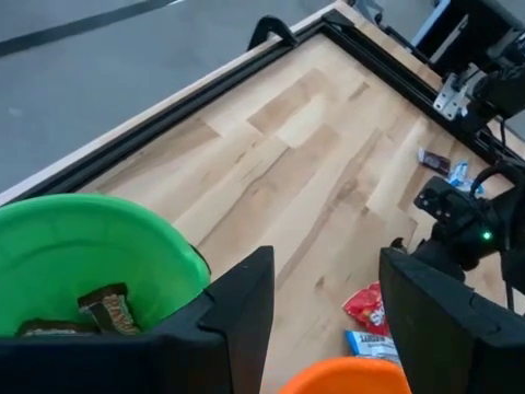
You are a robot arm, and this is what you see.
If the dark brown candy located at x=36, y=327 were picked up and set down at the red candy wrapper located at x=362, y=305, it would have traveled across the image to the right.
Along the camera's depth axis, the dark brown candy relative to the red candy wrapper is closer.
best vertical move in the frame to get closer to the red candy wrapper: down
